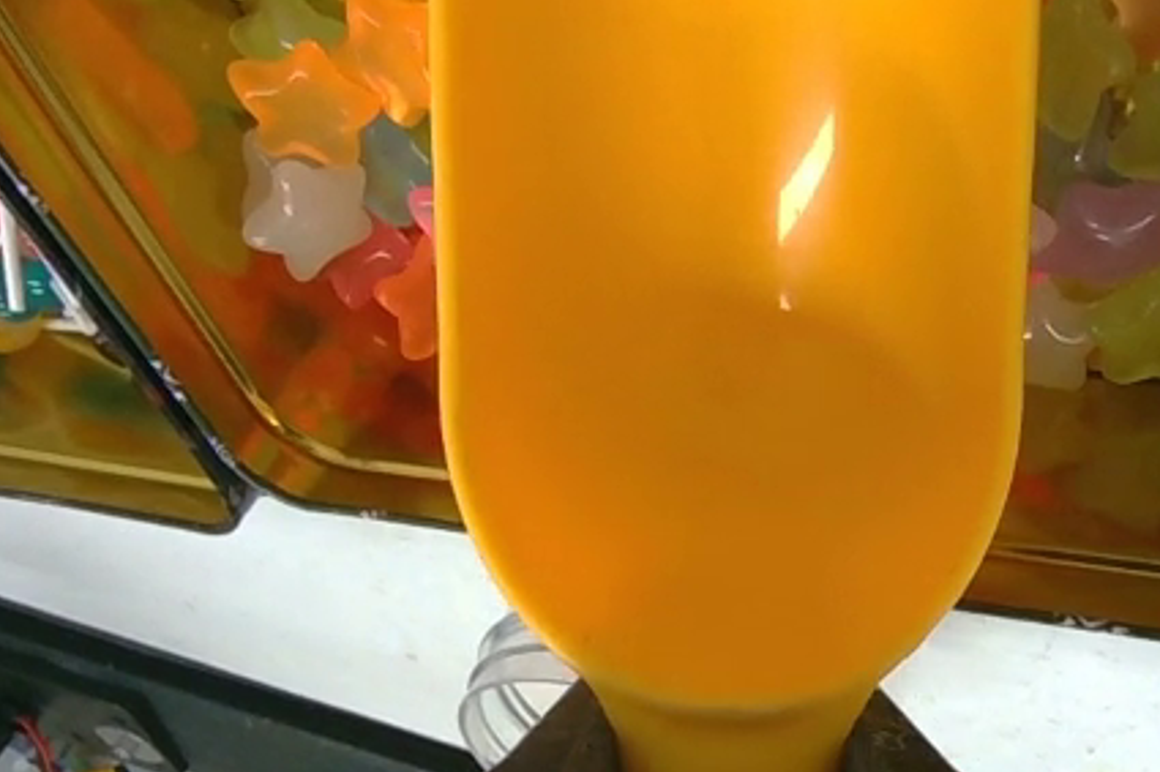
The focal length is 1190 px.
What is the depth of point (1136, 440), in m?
0.180
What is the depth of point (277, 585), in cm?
35.5
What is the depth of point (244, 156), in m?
0.188
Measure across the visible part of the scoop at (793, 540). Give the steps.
Real span ~ 4.8 cm
Opposite edges: (476, 540), (986, 540)
Apparent span = 986 - 476 = 510 px
